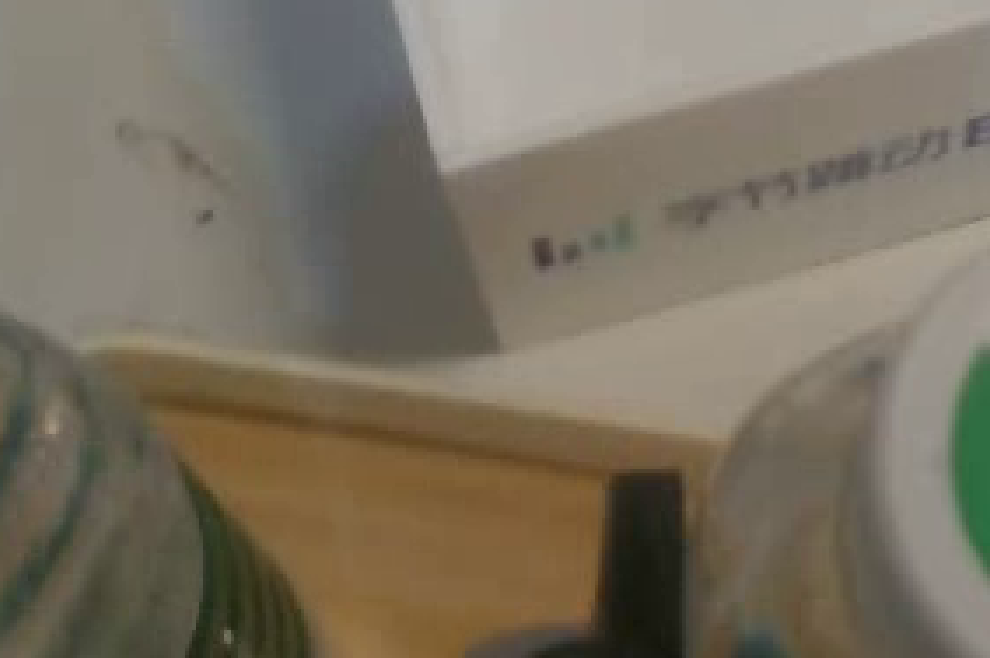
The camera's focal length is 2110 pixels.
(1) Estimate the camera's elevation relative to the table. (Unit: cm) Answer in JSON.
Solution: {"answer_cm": 36.1}
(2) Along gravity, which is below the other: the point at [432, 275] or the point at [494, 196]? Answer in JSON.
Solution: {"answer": "point at [432, 275]"}
